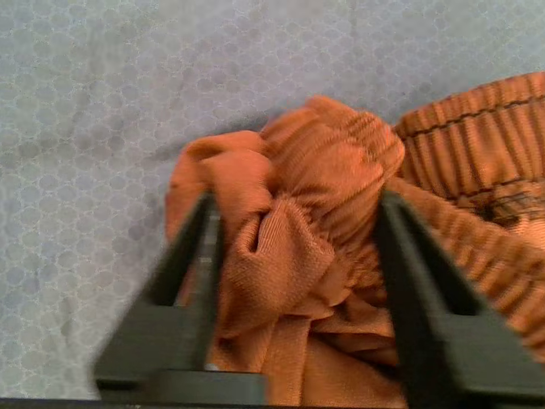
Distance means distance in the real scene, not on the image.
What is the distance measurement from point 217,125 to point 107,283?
85 millimetres

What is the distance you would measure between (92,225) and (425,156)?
0.421 ft

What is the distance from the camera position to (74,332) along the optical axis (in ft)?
0.449

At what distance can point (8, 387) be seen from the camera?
0.127m

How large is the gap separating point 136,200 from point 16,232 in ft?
0.150

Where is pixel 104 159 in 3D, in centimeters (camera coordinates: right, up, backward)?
(-7.2, 1.9, -15.8)

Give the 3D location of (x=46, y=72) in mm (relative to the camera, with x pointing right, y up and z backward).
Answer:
(-95, 55, -155)

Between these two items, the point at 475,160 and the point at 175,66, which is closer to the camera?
the point at 475,160

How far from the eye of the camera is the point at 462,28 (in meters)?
0.235

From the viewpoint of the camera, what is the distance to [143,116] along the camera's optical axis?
0.166 metres

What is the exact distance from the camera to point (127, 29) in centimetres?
16.8

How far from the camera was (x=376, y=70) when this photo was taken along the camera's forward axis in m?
0.210

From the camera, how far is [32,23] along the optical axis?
0.509ft

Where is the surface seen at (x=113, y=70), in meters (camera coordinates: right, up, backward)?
(-0.070, 0.059, -0.164)

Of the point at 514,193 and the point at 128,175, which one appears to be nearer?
the point at 514,193

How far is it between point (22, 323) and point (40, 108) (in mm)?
86

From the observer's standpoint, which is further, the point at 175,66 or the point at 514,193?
the point at 175,66

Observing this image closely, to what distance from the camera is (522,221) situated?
0.117 m

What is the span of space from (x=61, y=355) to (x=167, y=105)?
111 mm

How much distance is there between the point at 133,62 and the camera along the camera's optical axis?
16.7 cm

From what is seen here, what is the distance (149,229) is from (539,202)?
5.68 inches
